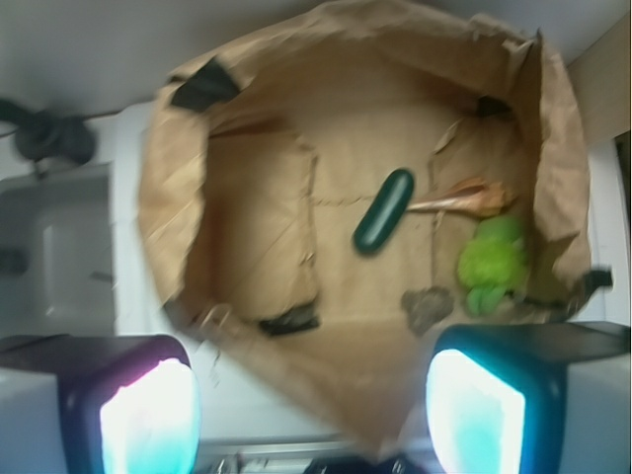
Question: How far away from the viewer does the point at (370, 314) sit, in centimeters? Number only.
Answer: 25.8

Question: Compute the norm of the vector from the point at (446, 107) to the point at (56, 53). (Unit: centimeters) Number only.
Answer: 29.8

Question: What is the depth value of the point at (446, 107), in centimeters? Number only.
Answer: 25.9

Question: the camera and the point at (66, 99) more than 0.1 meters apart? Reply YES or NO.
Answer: YES

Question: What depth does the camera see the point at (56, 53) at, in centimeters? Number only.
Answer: 21.3

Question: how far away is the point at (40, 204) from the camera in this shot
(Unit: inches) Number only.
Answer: 12.3

